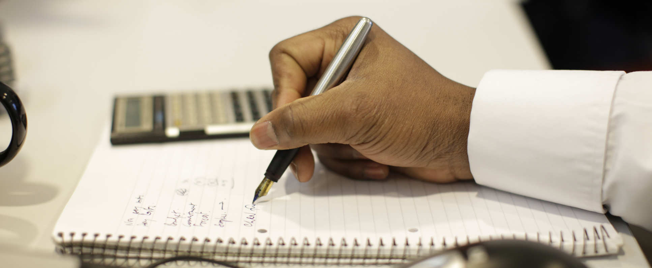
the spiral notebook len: 28 cm
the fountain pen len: 12 cm
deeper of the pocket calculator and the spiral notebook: the pocket calculator
